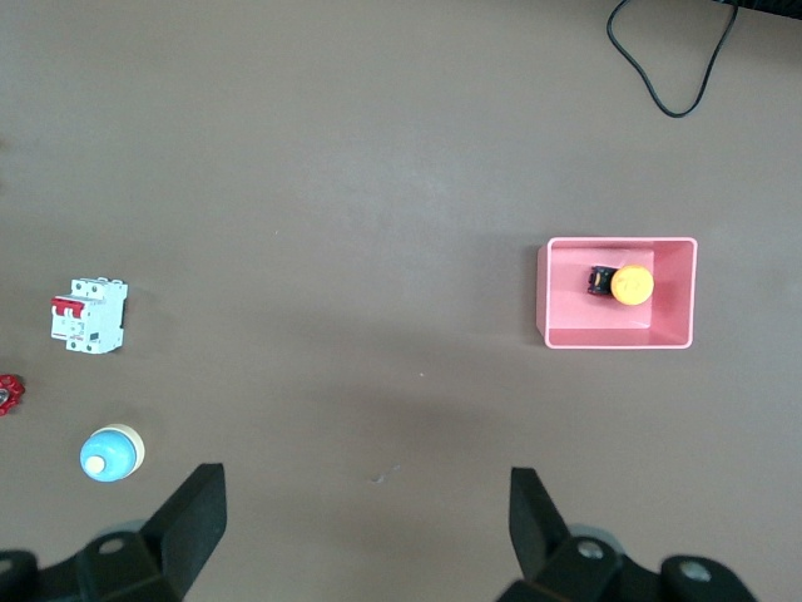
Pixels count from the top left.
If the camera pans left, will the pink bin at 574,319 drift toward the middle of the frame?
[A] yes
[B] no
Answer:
B
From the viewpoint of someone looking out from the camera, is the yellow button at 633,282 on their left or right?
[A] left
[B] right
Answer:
B
